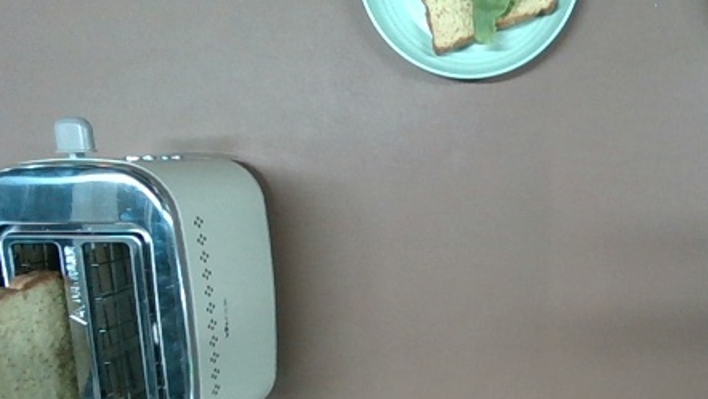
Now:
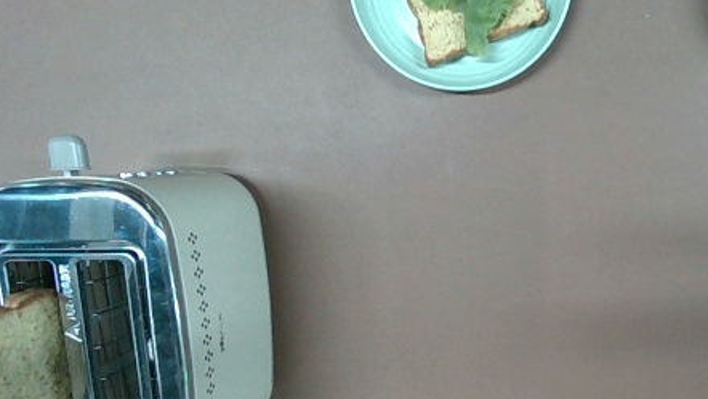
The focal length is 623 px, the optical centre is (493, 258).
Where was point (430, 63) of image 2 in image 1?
[437, 50]
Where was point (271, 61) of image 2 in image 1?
[278, 47]
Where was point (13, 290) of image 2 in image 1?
[18, 272]
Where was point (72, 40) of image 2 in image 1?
[78, 24]
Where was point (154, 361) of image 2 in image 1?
[159, 345]
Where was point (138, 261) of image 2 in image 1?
[144, 244]
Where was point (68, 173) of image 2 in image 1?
[73, 155]
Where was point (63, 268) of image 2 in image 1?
[68, 250]
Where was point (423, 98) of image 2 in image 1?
[430, 86]
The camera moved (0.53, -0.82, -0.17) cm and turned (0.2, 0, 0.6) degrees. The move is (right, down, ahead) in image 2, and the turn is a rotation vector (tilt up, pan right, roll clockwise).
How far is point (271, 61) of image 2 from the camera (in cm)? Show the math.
Match in image 1: (278, 47)
Lens distortion: small
With the camera's turn undone = (278, 47) rotated by (-0.2, 0, -0.6) degrees = (276, 52)
Parallax in y = 52 − 61 = -9 px, too small to triangulate
Estimated depth ≈ 58.4 cm
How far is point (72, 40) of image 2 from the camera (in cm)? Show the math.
Match in image 1: (78, 24)
Lens distortion: small
With the camera's turn undone = (78, 24) rotated by (-0.2, 0, -0.6) degrees = (76, 31)
Parallax in y = 31 − 40 = -9 px, too small to triangulate
Estimated depth ≈ 58.7 cm
